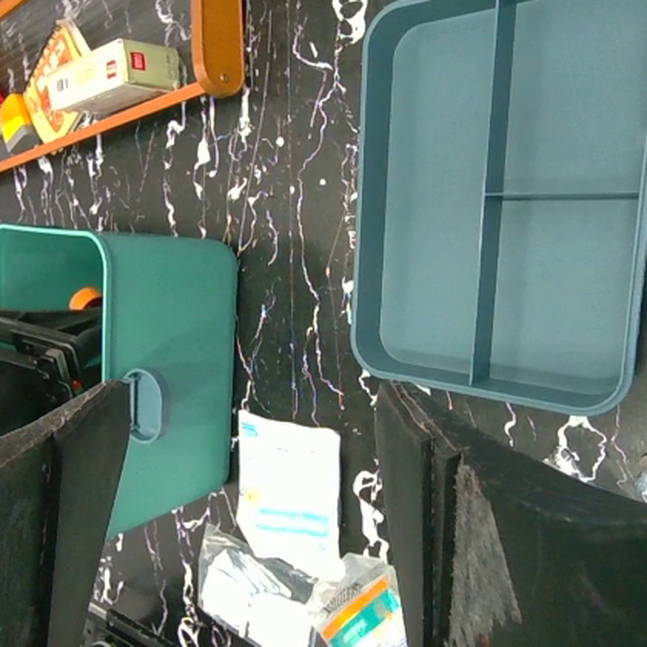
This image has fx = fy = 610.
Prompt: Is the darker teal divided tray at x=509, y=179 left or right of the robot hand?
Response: right

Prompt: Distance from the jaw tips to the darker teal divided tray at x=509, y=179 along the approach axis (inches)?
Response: 7.4

